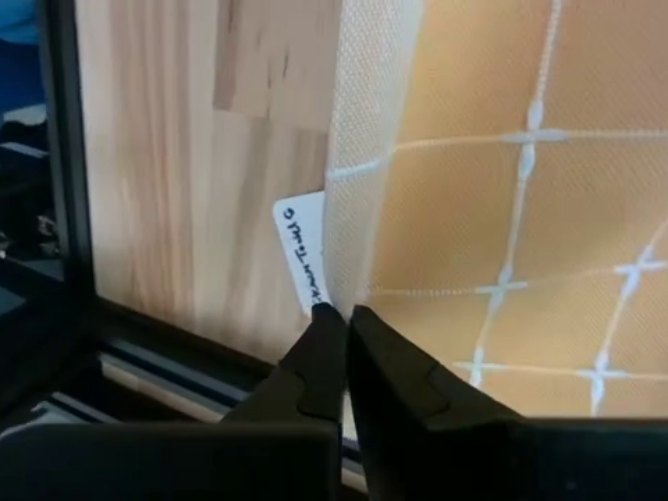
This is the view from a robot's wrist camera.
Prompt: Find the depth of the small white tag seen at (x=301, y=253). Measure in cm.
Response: 17.4 centimeters.

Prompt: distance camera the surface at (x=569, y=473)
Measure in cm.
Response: 3.9 centimeters.

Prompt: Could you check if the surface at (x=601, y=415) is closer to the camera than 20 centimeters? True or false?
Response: True.

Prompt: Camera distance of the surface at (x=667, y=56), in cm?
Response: 11.5 centimeters.

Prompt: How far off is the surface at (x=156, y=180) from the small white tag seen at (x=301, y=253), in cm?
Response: 6.8 centimeters.

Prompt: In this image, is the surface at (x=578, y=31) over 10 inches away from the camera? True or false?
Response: False.

